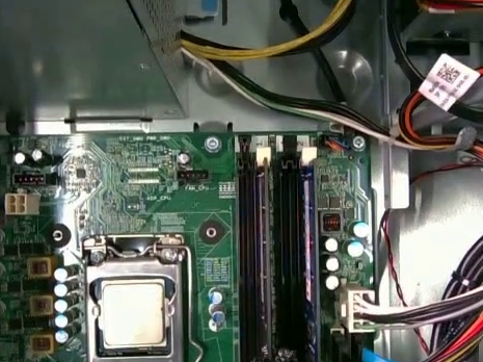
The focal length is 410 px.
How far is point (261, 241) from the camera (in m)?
0.200
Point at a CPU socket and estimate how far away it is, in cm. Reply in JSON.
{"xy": [135, 289], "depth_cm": 19.7}
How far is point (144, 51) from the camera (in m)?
0.125
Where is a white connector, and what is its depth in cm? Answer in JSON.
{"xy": [20, 204], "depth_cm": 19.0}
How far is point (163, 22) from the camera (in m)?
0.144
